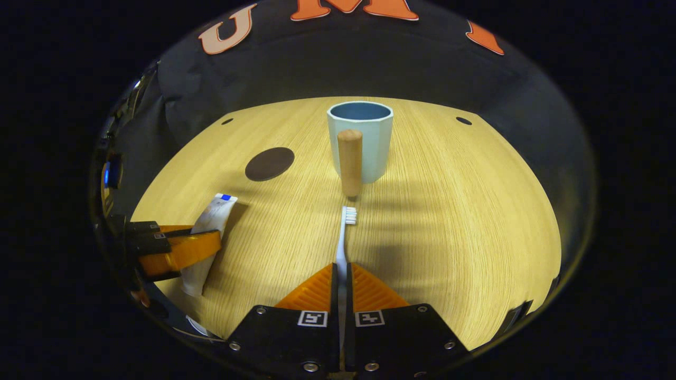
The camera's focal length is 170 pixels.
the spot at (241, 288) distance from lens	13.9 cm
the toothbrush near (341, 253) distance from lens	15.6 cm
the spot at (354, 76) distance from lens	43.7 cm
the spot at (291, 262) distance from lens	16.1 cm
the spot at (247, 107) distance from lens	58.8 cm
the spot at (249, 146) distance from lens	33.3 cm
